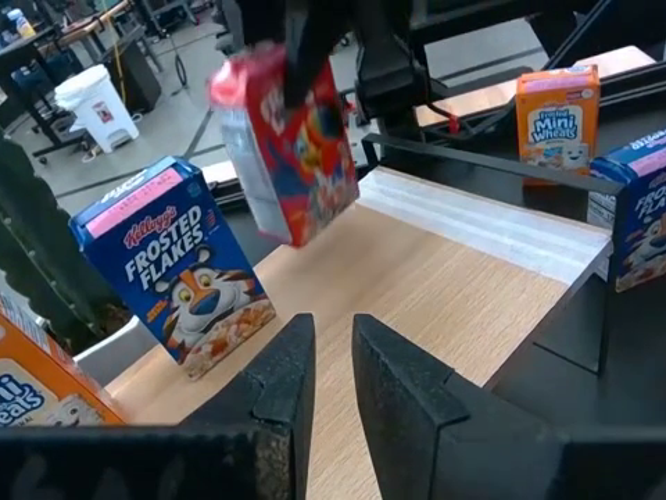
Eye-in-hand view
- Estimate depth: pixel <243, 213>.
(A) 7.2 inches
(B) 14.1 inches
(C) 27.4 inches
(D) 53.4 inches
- (C)
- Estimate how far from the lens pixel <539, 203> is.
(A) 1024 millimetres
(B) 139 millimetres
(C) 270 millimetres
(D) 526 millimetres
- (D)
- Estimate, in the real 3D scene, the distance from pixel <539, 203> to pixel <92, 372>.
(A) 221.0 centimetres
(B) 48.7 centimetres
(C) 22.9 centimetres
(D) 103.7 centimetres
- (B)
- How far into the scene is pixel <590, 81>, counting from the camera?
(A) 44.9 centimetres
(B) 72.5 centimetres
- (A)
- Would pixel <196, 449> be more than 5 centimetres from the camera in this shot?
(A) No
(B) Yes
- (A)
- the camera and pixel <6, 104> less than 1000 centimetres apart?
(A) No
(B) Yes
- (B)
